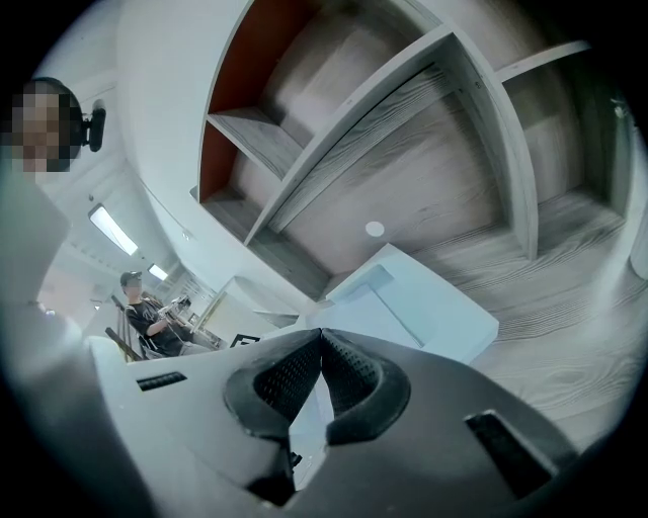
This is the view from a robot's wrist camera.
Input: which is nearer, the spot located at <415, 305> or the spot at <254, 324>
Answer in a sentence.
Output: Between the spot located at <415, 305> and the spot at <254, 324>, the one more in the foreground is the spot located at <415, 305>.
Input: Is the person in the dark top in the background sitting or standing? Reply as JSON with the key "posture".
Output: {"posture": "sitting"}
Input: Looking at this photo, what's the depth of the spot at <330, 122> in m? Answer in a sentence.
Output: From the lens, the spot at <330, 122> is about 0.149 m away.
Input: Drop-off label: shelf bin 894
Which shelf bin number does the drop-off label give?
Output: The label gives shelf bin 894.
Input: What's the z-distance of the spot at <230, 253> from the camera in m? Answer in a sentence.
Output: The z-distance from the camera to the spot at <230, 253> is 0.988 m.
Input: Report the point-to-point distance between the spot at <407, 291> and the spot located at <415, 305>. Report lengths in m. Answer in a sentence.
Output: The spot at <407, 291> and the spot located at <415, 305> are 0.034 m apart.
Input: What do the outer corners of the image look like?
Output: The corners are dark, as in a round fisheye view.
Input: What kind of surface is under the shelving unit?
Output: a grey wood-grain surface
